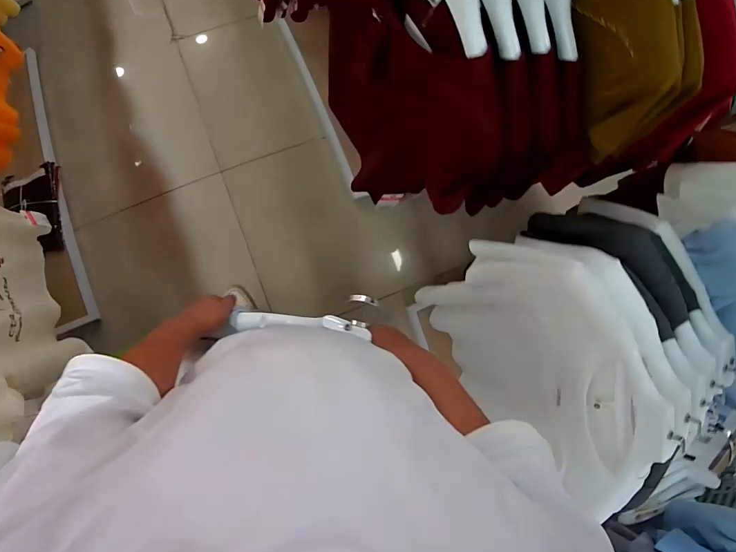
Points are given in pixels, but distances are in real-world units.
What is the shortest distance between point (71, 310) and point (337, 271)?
88.2 centimetres

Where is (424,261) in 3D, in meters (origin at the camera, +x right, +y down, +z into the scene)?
(0.194, -0.048, 1.431)

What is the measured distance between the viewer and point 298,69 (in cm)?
132.1

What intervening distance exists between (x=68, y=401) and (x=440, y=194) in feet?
1.760

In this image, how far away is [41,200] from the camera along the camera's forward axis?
1.058 m

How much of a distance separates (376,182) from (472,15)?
1.512 ft

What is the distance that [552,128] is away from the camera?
484 millimetres

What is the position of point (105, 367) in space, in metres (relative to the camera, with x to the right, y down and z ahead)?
(-0.243, 0.090, 0.338)

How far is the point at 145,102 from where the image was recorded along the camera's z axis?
4.095ft

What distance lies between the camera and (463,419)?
46.9cm

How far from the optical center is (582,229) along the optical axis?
50.2 cm

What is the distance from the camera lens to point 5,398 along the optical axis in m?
0.417

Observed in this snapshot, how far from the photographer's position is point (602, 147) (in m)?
0.505

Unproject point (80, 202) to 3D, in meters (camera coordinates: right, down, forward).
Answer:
(-0.925, -0.244, 1.138)

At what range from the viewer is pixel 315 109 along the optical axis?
1.361 m

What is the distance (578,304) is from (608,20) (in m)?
0.352
